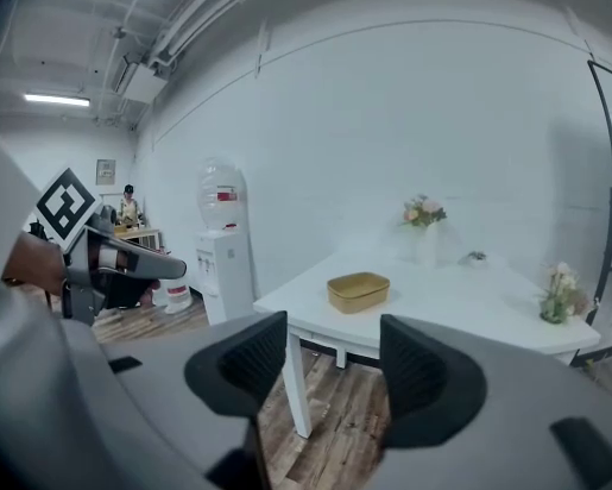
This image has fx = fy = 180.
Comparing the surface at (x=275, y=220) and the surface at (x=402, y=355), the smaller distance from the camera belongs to the surface at (x=402, y=355).
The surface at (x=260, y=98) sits 105.2 centimetres from the camera.
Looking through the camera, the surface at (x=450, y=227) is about 65.5 centimetres away.
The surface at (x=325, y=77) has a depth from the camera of 79.5 centimetres.
